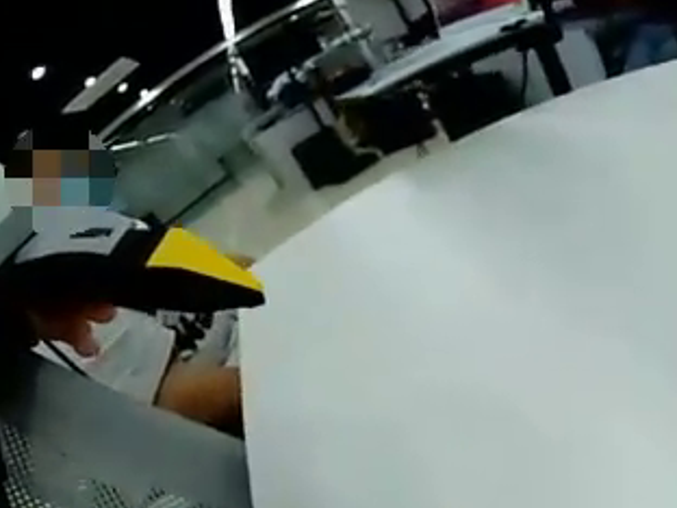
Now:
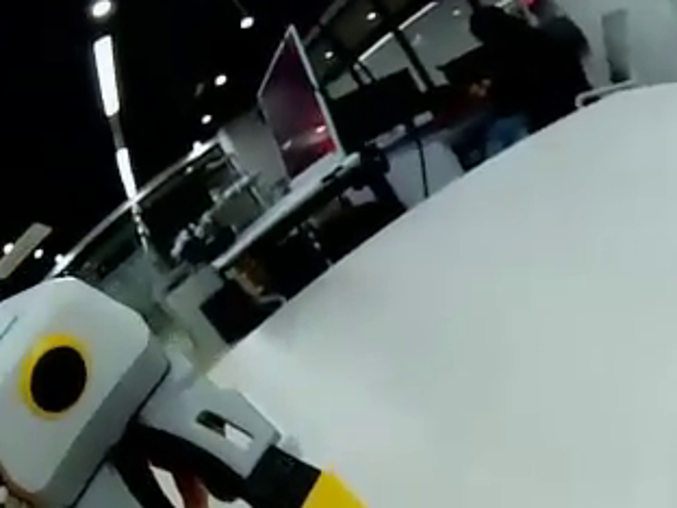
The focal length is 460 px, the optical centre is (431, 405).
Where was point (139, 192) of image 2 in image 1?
[238, 34]
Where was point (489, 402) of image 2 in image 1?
out of view
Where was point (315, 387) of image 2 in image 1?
[518, 258]
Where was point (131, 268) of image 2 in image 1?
[221, 106]
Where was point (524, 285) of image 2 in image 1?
out of view
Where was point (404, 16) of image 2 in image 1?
out of view
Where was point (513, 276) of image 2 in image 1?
out of view
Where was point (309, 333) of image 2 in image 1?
[486, 189]
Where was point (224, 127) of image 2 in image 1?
out of view
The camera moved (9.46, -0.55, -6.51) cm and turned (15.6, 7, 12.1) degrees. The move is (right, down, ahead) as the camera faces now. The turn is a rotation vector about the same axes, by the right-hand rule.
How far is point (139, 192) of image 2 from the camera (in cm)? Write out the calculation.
Same point in image 1: (238, 34)
Lens distortion: too large to triangulate
Estimated depth: about 365.6 cm
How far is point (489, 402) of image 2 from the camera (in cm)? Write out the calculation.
Same point in image 1: out of view, so can't triangulate
Estimated depth: about 22.9 cm
